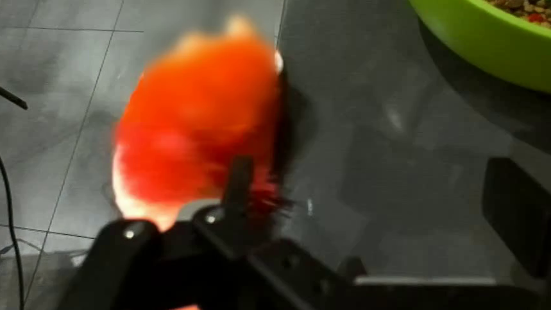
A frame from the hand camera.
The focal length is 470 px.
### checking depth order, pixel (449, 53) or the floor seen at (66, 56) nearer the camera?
Pixel (449, 53)

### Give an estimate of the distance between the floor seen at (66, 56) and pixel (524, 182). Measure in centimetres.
148.9 cm

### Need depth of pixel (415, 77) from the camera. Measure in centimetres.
26.7 cm

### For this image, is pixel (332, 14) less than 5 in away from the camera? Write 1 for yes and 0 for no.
0

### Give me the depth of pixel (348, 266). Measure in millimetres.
241 mm

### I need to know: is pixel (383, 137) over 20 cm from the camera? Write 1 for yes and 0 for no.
1

